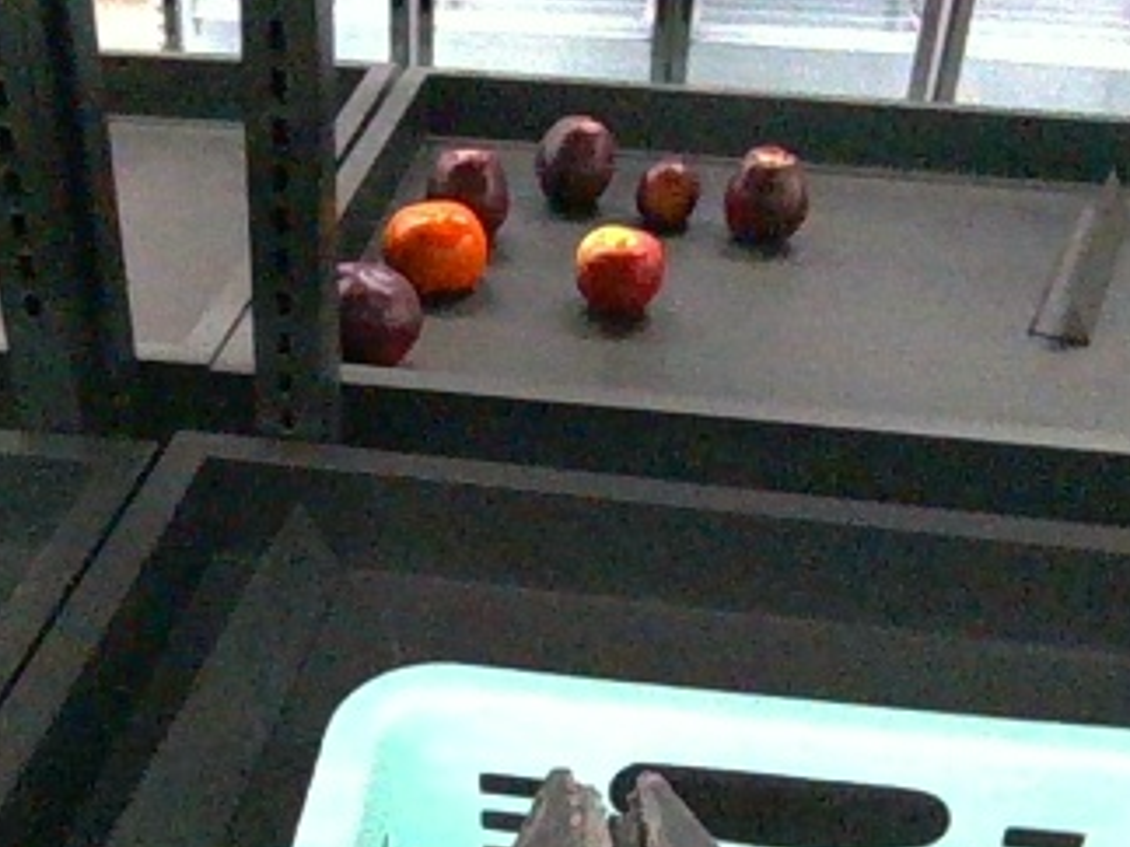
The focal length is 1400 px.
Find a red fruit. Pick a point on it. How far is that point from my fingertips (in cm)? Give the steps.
Where the fingertips would meet: pixel (616, 772), depth ≈ 10.2 cm
Red fruit: pixel (620, 257), depth ≈ 113.8 cm
Forward = object depth - fingertip depth = 113.8 - 10.2 = 103.6 cm
Right of the fingertips ≈ 10.9 cm
Down from the fingertips ≈ -23.1 cm
Distance = √(forward² + right² + down²) = √(103.6² + 10.9² + (-23.1)²) = 106.7 cm
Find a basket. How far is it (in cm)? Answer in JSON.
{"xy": [1009, 834], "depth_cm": 44.6}
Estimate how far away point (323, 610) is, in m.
0.81
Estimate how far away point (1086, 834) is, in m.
0.44
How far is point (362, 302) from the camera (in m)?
1.02
